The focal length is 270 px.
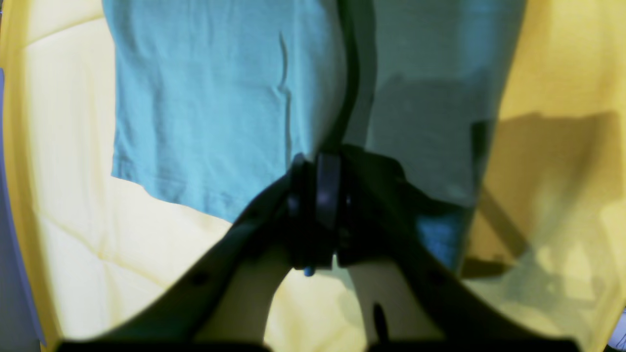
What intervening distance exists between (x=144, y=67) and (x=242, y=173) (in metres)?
0.116

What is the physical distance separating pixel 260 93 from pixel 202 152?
0.066m

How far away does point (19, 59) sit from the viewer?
283 mm

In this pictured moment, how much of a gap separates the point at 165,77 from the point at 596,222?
0.251 meters

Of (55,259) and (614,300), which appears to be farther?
(55,259)

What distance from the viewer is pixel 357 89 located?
12.5 centimetres

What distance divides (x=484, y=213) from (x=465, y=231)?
0.012m

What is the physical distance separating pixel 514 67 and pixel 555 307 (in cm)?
10.1

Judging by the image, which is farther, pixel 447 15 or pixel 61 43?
pixel 61 43

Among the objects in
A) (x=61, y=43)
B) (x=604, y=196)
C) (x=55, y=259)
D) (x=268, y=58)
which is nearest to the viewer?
(x=604, y=196)

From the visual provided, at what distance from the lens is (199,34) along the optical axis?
0.169m

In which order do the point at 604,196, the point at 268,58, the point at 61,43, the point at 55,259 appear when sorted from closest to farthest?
1. the point at 604,196
2. the point at 268,58
3. the point at 61,43
4. the point at 55,259

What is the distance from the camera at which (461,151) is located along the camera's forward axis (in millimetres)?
115

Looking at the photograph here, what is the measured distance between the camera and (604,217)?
0.097 meters

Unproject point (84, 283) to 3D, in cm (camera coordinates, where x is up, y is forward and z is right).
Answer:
(-13.2, 33.0, -29.4)

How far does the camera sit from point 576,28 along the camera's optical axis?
9.1cm

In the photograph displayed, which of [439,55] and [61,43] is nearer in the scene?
[439,55]

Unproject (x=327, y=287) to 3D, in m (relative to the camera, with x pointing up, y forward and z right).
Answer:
(-0.064, 0.156, 0.005)

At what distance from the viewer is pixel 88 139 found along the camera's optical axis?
10.34 inches

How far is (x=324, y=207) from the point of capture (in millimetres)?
90

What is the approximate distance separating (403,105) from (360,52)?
33mm

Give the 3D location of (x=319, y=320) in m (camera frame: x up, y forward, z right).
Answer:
(-0.086, 0.161, 0.001)

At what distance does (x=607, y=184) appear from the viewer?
95 millimetres
